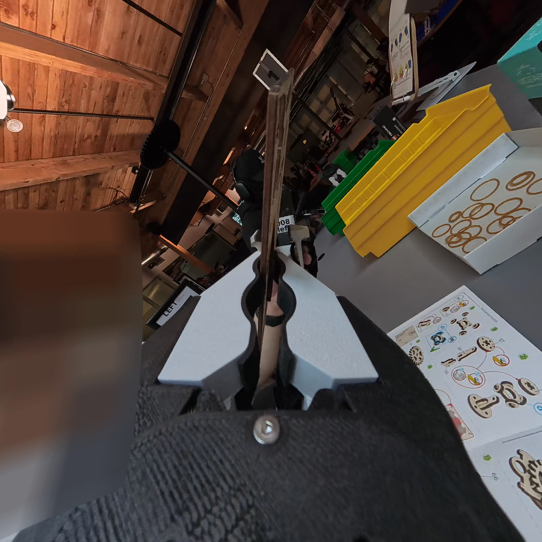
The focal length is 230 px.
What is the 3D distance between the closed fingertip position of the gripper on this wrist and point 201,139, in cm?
564.4

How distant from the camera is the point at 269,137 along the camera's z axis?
77 millimetres

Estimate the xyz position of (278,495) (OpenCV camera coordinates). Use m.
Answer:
(0.001, 0.041, 0.041)

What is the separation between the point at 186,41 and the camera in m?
2.948

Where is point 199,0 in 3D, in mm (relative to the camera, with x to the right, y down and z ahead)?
(-857, -3232, 2722)

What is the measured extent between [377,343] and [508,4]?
14.870 feet

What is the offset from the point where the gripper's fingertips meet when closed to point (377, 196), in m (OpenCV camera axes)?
(0.193, -0.120, 0.256)

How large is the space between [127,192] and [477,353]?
18.406 ft

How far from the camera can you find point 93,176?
3553 millimetres

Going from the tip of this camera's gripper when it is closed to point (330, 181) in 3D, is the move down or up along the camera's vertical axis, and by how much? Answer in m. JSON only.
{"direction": "up", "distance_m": 0.474}

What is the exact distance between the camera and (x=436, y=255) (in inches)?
13.60

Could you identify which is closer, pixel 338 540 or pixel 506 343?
pixel 338 540

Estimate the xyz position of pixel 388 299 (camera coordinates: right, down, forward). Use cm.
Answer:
(19.2, 4.7, 37.1)

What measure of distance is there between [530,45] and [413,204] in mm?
280

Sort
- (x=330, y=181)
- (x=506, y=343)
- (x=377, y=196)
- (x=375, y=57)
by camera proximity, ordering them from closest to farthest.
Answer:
(x=506, y=343)
(x=377, y=196)
(x=330, y=181)
(x=375, y=57)

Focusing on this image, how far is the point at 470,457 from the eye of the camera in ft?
0.575

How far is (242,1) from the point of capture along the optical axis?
3637 mm

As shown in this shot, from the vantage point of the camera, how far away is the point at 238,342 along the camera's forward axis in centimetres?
7.5

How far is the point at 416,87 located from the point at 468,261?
89.9 centimetres

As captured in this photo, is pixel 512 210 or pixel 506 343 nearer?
pixel 506 343

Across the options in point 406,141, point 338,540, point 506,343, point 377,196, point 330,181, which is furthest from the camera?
point 330,181

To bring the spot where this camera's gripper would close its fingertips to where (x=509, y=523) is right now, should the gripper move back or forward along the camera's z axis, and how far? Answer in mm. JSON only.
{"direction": "back", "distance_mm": 112}

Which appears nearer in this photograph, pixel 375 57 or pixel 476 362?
pixel 476 362

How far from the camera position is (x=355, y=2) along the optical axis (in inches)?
174.12

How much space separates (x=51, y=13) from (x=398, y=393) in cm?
354.2

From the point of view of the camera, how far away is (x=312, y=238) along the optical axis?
331mm

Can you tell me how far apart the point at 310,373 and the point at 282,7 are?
5619 mm
